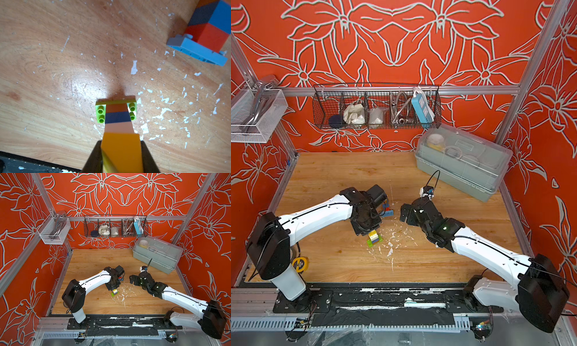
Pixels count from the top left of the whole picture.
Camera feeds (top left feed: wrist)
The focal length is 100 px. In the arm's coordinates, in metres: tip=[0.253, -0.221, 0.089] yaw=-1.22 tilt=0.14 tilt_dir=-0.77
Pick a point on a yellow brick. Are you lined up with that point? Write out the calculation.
Yellow brick: pixel (122, 154)
Spot straight below the gripper: (116, 121)
Error right in the image: about -0.001 m
Error up in the image: about 0.014 m (measured parallel to the ground, though from here the point appears below the landing spot)
Image right, in the arm's axes = (cos(yaw), sin(yaw)) = (cos(-1.22), sin(-1.22)) = (0.344, -0.939)
Image up, in the arm's axes = (-sin(yaw), cos(yaw)) = (0.939, 0.344)
Move = error right * image right + error up * image up = -0.001 * (0.344, -0.939) + 0.014 * (0.939, 0.344) = (0.013, 0.006) m
Goal = tip + move = (0.253, -0.221) + (0.013, 0.006) = (0.266, -0.215) m
Length of the move = sqrt(0.013^2 + 0.006^2) = 0.014 m
Lined up (within 0.02 m)? 0.014 < 0.02, so yes
